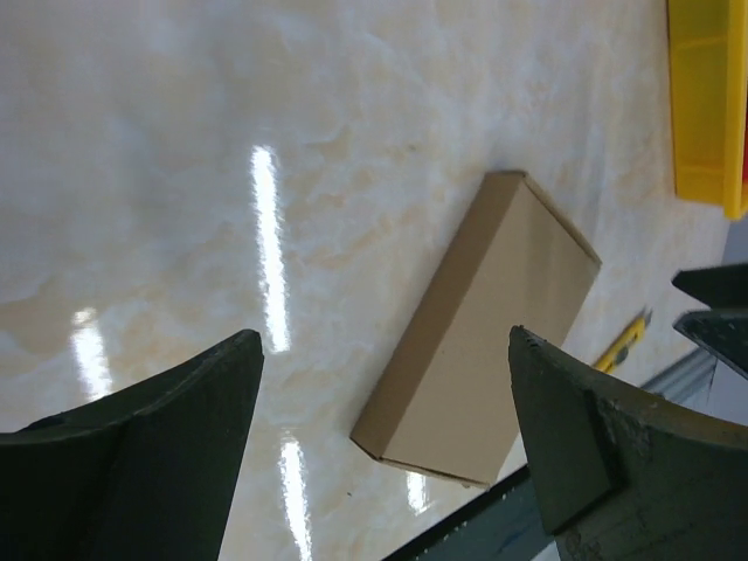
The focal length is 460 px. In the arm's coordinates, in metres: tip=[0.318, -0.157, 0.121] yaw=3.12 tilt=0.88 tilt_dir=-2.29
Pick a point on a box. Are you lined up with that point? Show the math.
Box: at (518, 265)
Spot straight below the gripper: (259, 281)
Gap right in the image: about 0.165 m
Gap up in the image: about -0.008 m (measured parallel to the ground, though from here the point appears above the landing spot)
Image right, in the arm's axes = (cos(yaw), sin(yaw)) = (cos(3.12), sin(3.12)) = (-1.000, 0.022)
Image up, in the arm's axes = (-sin(yaw), cos(yaw)) = (-0.022, -1.000)
Move = gap right * image right + gap up * image up = 0.165 * (-1.000, 0.022) + (-0.008) * (-0.022, -1.000) = (-0.165, 0.012) m
Target = tip + move = (0.318, -0.157) + (-0.165, 0.012) = (0.153, -0.145) m
Length of the move = sqrt((-0.165)^2 + 0.012^2) = 0.165 m
Lined up (within 0.02 m)? 0.165 >= 0.02, so no
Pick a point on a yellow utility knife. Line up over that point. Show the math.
Yellow utility knife: at (616, 353)
Spot straight below the gripper: (259, 281)
Gap right in the image: about 0.391 m
Gap up in the image: about -0.140 m
Image right, in the arm's axes = (cos(yaw), sin(yaw)) = (cos(3.12), sin(3.12)) = (-1.000, 0.022)
Image up, in the arm's axes = (-sin(yaw), cos(yaw)) = (-0.022, -1.000)
Move = gap right * image right + gap up * image up = 0.391 * (-1.000, 0.022) + (-0.140) * (-0.022, -1.000) = (-0.388, 0.149) m
Target = tip + move = (0.318, -0.157) + (-0.388, 0.149) = (-0.070, -0.008) m
Length of the move = sqrt((-0.388)^2 + 0.149^2) = 0.416 m
Lined up to begin with (within 0.02 m)? 0.416 >= 0.02, so no
